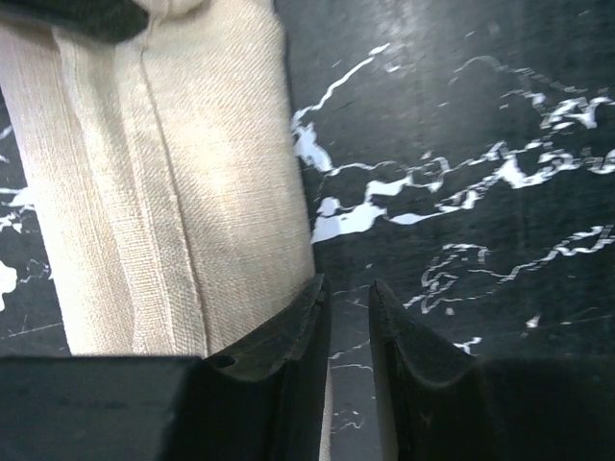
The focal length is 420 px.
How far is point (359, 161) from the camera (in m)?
0.16
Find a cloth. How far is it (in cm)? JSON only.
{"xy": [151, 115], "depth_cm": 12.2}
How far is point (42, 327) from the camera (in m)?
0.16
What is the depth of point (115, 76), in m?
0.12
